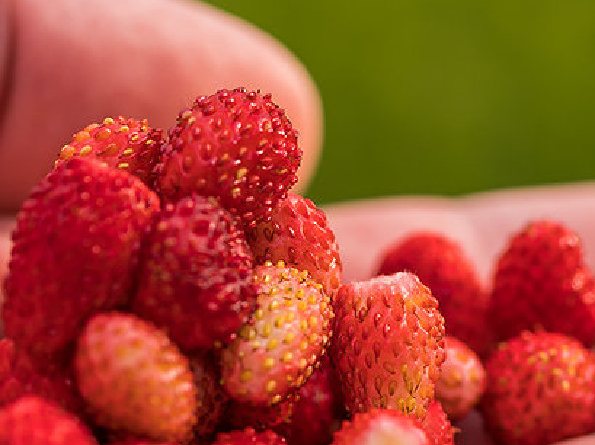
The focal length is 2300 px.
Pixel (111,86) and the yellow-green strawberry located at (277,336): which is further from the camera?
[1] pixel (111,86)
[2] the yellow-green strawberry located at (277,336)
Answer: [1] pixel (111,86)
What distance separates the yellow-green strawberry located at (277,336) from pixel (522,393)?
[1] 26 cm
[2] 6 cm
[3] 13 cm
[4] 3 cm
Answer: [4] 3 cm
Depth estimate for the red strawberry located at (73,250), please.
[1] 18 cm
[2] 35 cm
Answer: [1] 18 cm
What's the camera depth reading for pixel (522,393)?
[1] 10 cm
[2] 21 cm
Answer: [2] 21 cm
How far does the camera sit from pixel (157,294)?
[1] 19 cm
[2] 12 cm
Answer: [1] 19 cm
